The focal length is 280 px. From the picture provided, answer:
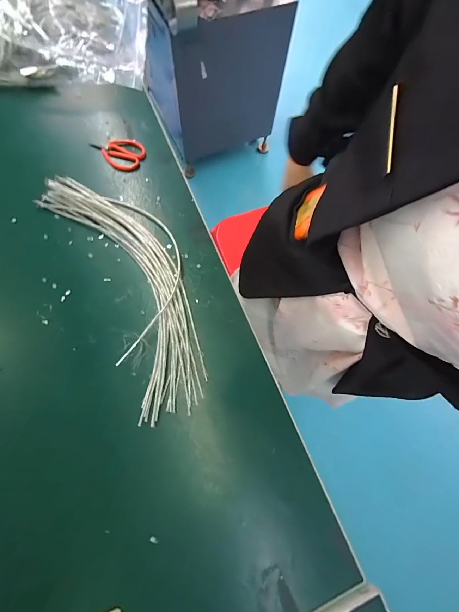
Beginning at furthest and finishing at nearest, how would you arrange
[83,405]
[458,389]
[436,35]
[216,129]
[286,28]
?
[216,129] > [286,28] > [83,405] > [458,389] > [436,35]

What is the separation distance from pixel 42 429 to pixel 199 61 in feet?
4.18

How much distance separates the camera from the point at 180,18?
2.748 ft

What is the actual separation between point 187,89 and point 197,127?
192mm

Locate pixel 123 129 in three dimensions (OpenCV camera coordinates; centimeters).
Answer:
(-21.8, -36.2, 57.5)

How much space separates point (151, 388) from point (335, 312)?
0.28 meters

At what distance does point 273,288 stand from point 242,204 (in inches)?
54.91

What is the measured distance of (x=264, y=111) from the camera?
1.39m

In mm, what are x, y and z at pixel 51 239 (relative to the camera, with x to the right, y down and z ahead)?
(-307, -115, 483)

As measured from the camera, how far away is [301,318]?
1.424 ft

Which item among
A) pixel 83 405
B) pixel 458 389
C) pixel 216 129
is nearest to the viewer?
pixel 458 389

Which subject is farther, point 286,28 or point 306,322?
point 286,28

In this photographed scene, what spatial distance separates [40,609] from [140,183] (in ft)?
2.06

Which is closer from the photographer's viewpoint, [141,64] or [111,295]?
[111,295]

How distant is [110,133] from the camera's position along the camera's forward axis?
0.56 m

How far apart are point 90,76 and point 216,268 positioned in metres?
0.49

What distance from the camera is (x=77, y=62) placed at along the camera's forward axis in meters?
0.58

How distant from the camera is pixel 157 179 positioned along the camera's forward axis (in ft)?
1.77

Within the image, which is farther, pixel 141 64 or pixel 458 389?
pixel 141 64

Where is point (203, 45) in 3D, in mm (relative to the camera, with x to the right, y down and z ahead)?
(-94, -928, 995)

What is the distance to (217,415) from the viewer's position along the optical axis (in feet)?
1.84

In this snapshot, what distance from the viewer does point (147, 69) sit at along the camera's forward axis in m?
1.29

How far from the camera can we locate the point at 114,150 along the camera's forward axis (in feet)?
1.82
